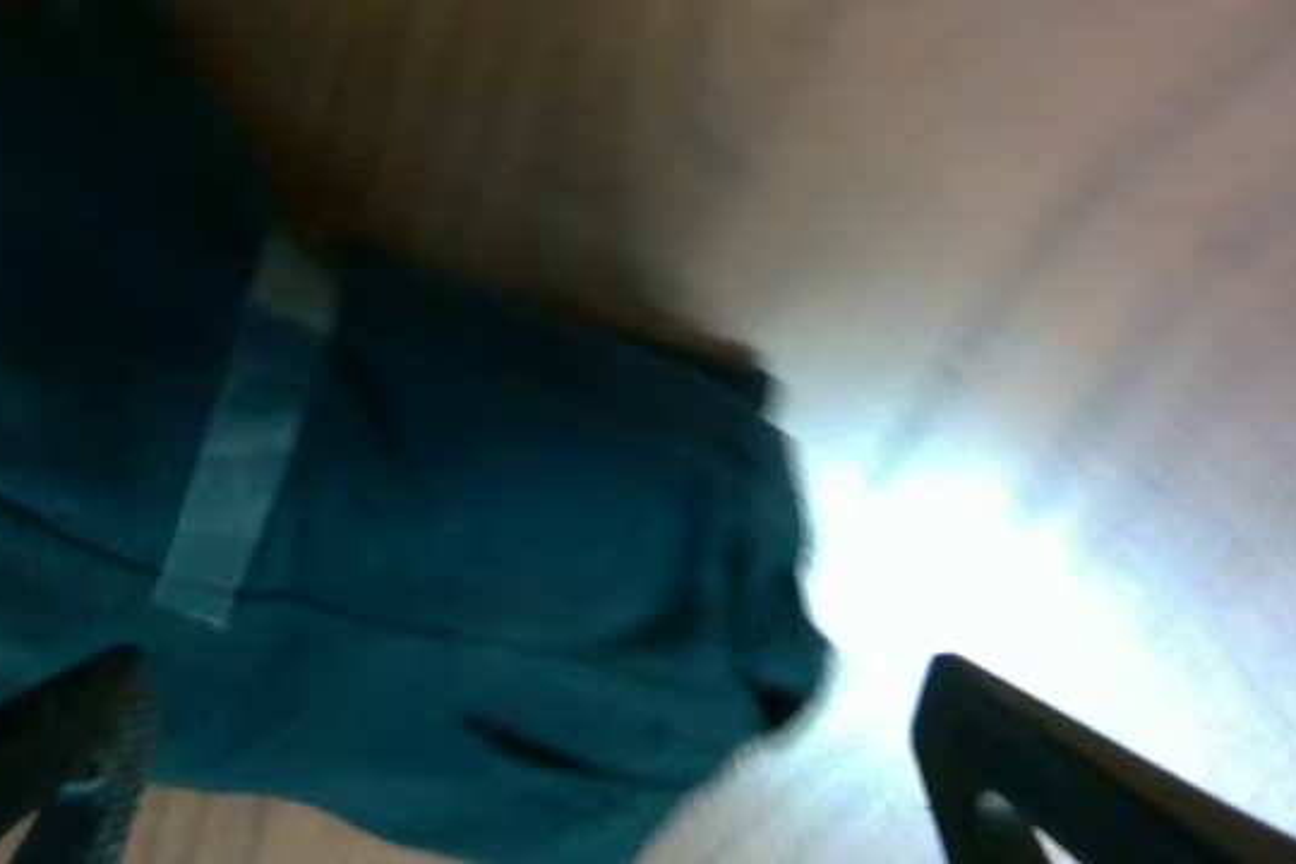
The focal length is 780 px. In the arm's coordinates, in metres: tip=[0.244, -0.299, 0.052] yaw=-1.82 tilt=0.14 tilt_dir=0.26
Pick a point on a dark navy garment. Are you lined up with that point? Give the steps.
Dark navy garment: pixel (510, 646)
Spot straight below the gripper: (546, 591)
Error right in the picture ≈ -0.006 m
Error up in the picture ≈ -0.012 m
Picture right, in the arm's axes = (cos(yaw), sin(yaw)) = (cos(-1.82), sin(-1.82)) = (-0.247, -0.969)
Picture up, in the arm's axes = (-sin(yaw), cos(yaw)) = (0.969, -0.247)
Move = error right × picture right + error up × picture up = -0.006 × (-0.247, -0.969) + (-0.012) × (0.969, -0.247) = (-0.010, 0.009) m
New position = tip + move = (0.244, -0.299) + (-0.010, 0.009) = (0.234, -0.290) m
Distance to move = √((-0.010)² + 0.009²) = 0.013 m
Lined up (within 0.02 m)? 0.013 < 0.02, so yes
